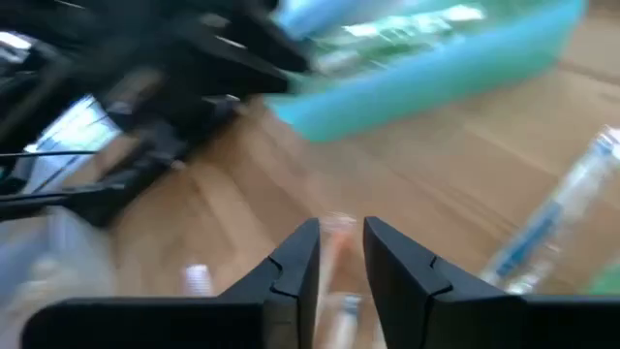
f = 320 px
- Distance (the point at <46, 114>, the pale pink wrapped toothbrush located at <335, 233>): 66 centimeters
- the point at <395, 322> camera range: 8 centimeters
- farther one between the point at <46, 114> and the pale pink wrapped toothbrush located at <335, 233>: the point at <46, 114>
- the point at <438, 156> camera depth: 27 centimeters
